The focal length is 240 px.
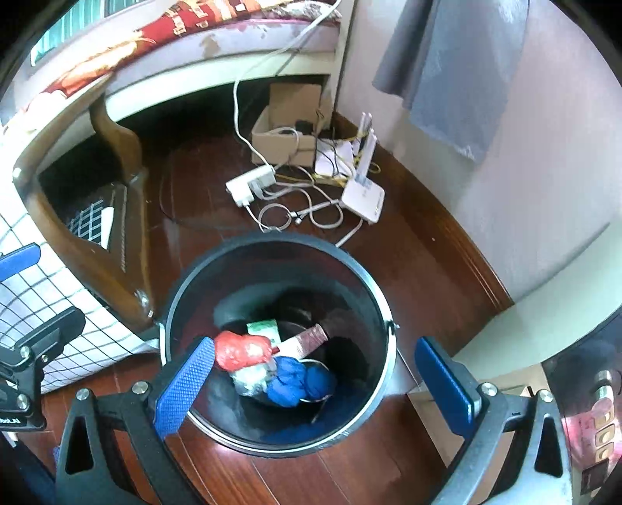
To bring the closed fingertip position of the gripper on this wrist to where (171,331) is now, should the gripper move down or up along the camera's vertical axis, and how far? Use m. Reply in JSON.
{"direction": "down", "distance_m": 0.029}

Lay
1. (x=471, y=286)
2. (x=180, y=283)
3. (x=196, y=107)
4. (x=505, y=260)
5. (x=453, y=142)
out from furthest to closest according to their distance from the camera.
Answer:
(x=196, y=107) → (x=471, y=286) → (x=505, y=260) → (x=453, y=142) → (x=180, y=283)

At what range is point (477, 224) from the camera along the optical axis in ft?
1.654

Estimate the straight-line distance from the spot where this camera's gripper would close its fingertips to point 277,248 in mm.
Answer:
173

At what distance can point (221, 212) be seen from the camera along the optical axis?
1.961 feet

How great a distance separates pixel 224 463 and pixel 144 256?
0.447 m

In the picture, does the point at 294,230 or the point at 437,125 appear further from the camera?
the point at 294,230

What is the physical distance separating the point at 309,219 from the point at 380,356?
0.438 meters

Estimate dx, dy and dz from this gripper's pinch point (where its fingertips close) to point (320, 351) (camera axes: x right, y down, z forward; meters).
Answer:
(0.012, 0.116, 0.291)

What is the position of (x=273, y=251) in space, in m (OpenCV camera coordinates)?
(-0.049, -0.020, 0.291)

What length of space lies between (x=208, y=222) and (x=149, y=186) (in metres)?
0.251

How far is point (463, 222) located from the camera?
54.7 centimetres

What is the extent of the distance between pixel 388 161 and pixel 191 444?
3.040 feet

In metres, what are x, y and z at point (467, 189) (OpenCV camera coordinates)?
(0.395, -0.202, 0.494)

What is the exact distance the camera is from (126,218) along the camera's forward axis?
0.460 metres

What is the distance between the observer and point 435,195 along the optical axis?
0.602m

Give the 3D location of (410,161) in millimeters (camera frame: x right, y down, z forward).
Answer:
(296, -328, 633)

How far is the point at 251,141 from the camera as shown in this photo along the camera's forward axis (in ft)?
2.047

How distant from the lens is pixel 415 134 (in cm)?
56.5

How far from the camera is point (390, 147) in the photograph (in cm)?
67.6

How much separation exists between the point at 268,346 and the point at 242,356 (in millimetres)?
47

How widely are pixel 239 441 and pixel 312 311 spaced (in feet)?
0.863

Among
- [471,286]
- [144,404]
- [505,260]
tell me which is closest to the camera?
[144,404]

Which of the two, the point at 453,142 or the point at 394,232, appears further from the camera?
the point at 394,232

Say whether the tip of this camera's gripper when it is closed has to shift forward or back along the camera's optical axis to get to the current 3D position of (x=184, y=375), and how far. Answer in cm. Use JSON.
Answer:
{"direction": "back", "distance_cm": 5.2}

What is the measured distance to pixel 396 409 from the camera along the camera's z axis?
1.307 feet

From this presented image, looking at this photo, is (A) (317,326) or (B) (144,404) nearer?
(B) (144,404)
